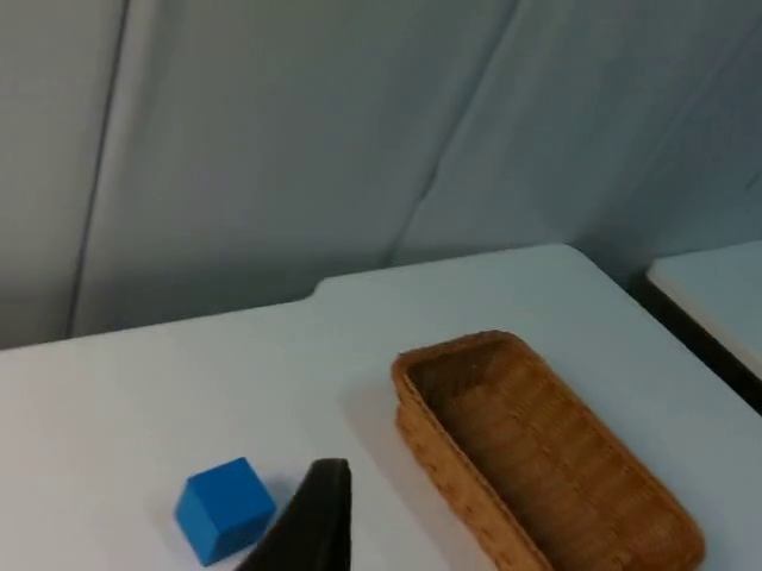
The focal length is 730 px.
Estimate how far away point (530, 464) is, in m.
0.747
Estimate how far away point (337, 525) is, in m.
0.087
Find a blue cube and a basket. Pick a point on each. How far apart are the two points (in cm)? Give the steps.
Blue cube: at (224, 510), depth ≈ 53.5 cm
Basket: at (535, 458), depth ≈ 75.5 cm
Offset in the image plane ≈ 27.2 cm
Depth offset = 75.5 − 53.5 = 22.0 cm
Distance = √(offset in the image plane² + depth offset²) = √(27.2² + 22.0²) = 35.0 cm
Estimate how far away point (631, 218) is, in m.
1.235
